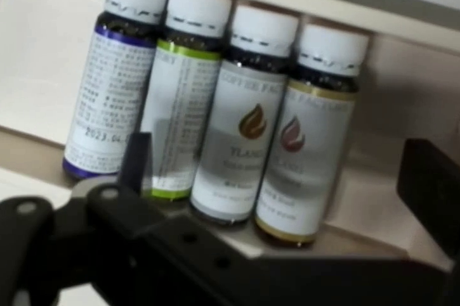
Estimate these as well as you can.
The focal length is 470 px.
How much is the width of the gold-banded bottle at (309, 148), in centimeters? 2.5 cm
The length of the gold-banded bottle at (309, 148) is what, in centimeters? 8.0 cm
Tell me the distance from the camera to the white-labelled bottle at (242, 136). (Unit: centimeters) 16.8 cm
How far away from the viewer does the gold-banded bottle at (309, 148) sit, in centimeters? 16.6 cm
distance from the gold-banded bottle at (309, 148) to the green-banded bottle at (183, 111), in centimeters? 4.7 cm
